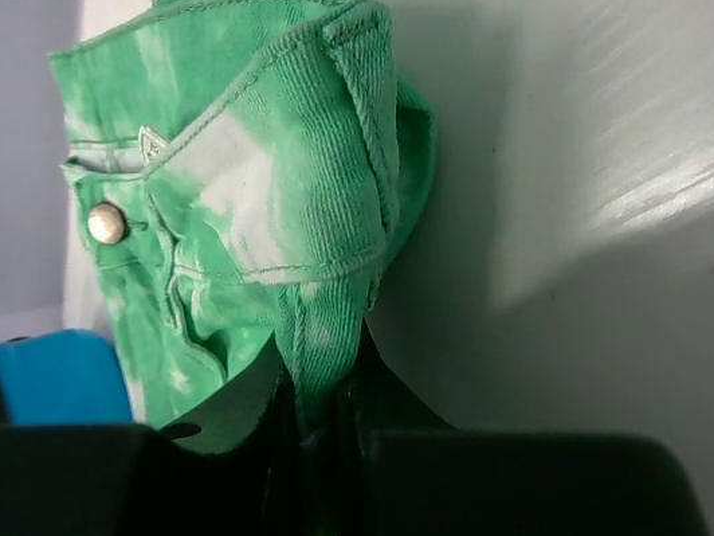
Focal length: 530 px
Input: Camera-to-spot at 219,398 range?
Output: Around 88 millimeters
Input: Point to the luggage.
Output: Not in this picture
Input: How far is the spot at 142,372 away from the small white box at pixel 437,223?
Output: No small white box visible
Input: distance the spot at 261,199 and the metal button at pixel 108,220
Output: Around 124 millimeters
